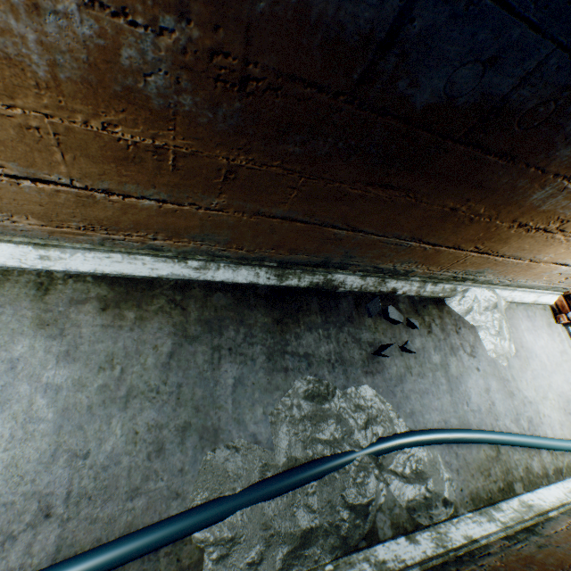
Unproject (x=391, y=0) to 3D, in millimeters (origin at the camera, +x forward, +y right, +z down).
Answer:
(684, 253, -683)

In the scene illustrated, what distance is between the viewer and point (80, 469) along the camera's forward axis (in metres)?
1.26

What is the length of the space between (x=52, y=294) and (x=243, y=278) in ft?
3.32

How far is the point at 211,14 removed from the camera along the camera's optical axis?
2.22 ft

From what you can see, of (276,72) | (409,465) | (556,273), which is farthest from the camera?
(556,273)

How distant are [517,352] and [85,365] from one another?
346 centimetres

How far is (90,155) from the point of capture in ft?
3.27

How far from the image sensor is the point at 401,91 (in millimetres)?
892

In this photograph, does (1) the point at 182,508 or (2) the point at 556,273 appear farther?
(2) the point at 556,273

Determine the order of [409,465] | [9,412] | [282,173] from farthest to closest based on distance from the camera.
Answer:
1. [409,465]
2. [9,412]
3. [282,173]

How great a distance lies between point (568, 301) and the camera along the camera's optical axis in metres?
3.11

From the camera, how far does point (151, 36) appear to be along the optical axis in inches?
27.7

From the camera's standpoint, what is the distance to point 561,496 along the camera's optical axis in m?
2.08

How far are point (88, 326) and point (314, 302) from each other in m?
1.37

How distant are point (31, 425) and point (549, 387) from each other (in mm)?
3891

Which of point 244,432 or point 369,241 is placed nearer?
point 244,432

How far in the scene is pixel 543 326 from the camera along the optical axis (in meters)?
3.06

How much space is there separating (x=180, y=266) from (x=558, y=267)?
3.03 m

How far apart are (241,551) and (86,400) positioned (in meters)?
1.01

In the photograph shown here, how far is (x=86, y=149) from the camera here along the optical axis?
3.19ft

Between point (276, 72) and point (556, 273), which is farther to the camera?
point (556, 273)

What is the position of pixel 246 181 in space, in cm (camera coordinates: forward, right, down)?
(118, -16, -43)

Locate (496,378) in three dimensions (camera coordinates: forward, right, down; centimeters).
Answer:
(247, 183, 81)
